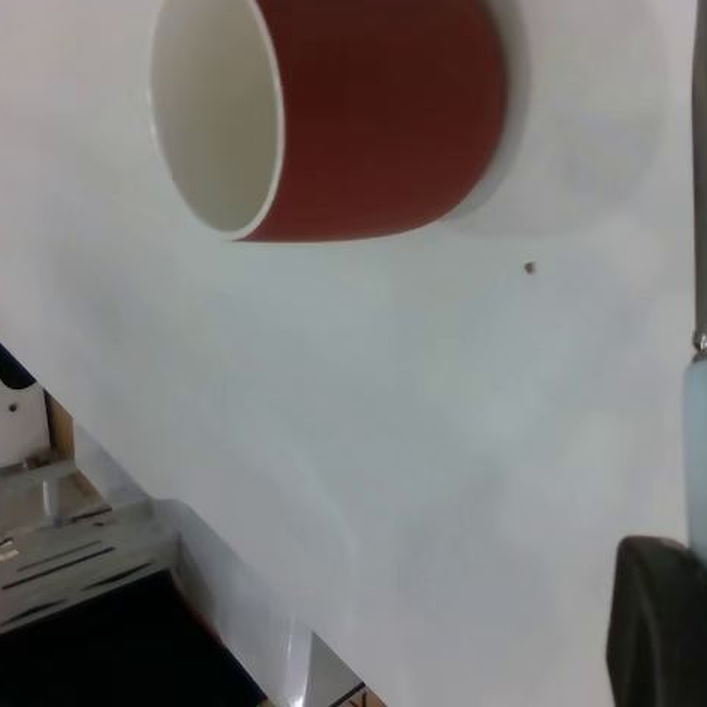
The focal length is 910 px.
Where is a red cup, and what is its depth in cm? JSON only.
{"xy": [325, 114], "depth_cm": 24.6}
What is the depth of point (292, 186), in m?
0.252
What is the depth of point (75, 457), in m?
1.687
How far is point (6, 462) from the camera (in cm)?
338.2
